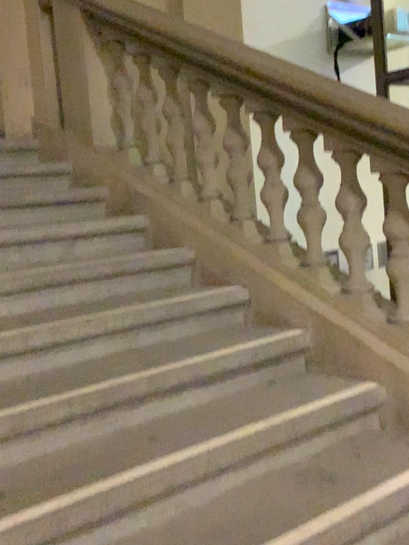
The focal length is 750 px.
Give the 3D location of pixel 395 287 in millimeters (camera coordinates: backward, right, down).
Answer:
(-2738, 685, 54)

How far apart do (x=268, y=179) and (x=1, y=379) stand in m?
1.45

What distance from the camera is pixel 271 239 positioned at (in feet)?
10.4

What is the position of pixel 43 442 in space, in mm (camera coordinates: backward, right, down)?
(-2035, -438, 463)

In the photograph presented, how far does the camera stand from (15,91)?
13.7ft

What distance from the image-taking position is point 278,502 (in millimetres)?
2045

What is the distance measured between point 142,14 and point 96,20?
353mm

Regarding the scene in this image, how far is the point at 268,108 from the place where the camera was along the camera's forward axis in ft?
9.91

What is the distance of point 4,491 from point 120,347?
0.79 metres

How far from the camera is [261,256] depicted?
3.07 metres

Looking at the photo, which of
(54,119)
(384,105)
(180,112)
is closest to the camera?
(384,105)

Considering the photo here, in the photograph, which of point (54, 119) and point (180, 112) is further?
point (54, 119)

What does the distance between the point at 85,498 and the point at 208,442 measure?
428 millimetres

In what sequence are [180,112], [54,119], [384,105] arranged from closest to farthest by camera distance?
[384,105] < [180,112] < [54,119]

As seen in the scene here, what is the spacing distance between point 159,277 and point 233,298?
33cm

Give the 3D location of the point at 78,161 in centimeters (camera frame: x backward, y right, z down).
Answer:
(-387, -66, -58)

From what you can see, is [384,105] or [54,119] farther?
[54,119]

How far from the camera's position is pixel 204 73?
3.30m

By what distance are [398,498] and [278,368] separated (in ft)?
2.26

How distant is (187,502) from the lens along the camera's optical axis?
2.06m

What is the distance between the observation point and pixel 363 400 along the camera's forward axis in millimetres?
2579

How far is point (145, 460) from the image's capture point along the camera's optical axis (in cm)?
206
